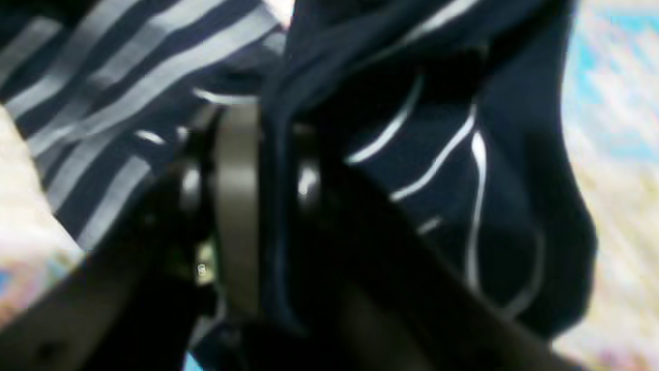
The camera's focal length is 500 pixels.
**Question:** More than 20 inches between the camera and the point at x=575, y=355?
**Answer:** No.

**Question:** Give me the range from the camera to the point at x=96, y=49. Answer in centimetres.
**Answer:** Roughly 27.5 centimetres from the viewpoint.

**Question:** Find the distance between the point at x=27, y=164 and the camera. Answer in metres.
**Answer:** That's 0.268 metres.

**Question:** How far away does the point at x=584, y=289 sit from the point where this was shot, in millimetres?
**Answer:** 278 millimetres from the camera.

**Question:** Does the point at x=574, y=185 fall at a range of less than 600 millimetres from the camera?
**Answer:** Yes.

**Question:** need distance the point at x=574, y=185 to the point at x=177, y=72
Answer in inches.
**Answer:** It comes to 8.9 inches.

